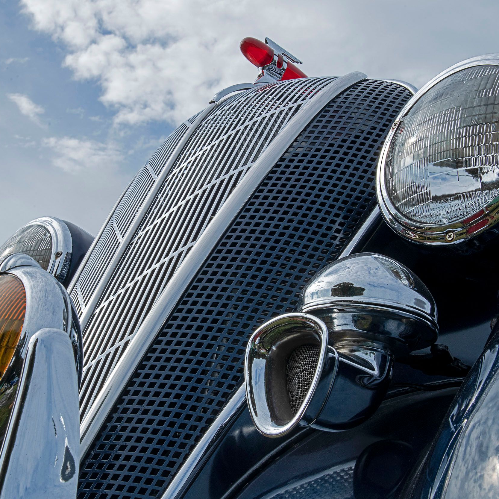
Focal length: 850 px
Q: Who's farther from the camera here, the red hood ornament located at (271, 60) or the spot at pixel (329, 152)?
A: The red hood ornament located at (271, 60).
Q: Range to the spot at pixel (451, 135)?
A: 74.9 centimetres.
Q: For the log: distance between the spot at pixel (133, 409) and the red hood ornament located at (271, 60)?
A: 85.4 centimetres.
